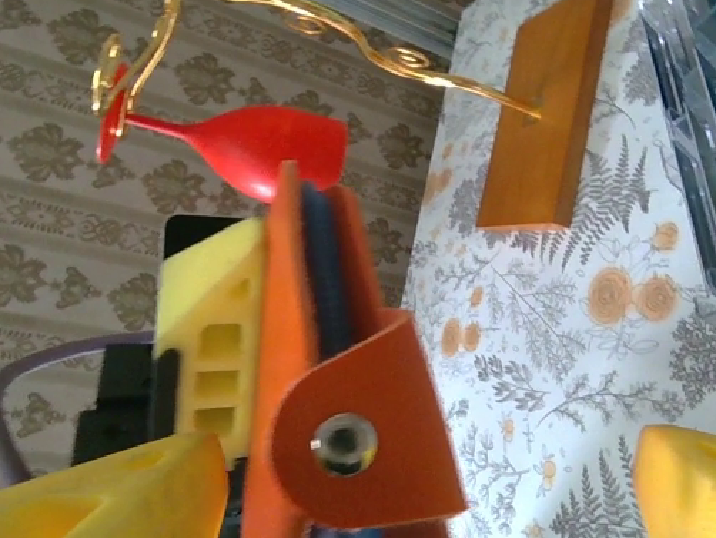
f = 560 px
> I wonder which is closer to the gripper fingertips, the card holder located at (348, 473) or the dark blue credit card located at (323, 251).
the card holder
